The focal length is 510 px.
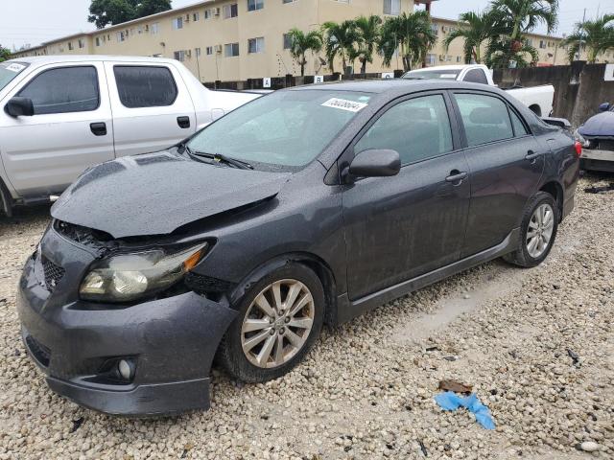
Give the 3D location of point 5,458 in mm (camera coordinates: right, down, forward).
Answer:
(-1388, 1053, 2357)

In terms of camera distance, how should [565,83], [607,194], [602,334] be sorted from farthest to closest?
1. [565,83]
2. [607,194]
3. [602,334]

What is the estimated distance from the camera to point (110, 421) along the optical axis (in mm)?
2588

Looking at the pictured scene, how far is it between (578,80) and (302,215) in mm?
13416

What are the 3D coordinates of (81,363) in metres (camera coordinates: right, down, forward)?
(-1.03, 0.61, 2.34)

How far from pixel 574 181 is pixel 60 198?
4.40m

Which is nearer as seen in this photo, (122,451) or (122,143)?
(122,451)

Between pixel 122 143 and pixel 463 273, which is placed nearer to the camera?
pixel 463 273

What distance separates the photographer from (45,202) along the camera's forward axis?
17.8 feet

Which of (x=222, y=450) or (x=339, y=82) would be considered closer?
(x=222, y=450)

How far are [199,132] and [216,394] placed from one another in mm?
2035

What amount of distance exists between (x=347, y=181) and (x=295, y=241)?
532mm

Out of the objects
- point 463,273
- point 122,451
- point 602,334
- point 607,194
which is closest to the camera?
point 122,451

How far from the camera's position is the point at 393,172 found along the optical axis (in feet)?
9.52

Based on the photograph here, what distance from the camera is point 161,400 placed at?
2344mm

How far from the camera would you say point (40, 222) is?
19.5 feet

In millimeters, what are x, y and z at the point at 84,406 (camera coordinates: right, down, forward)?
(-1013, 808, 2338)

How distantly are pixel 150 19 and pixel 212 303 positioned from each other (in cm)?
4260

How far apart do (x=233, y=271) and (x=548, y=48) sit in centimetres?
5253

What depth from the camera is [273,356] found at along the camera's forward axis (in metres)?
2.85

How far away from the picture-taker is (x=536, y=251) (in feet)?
15.1

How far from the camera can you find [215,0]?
33250 mm

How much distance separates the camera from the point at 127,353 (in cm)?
229
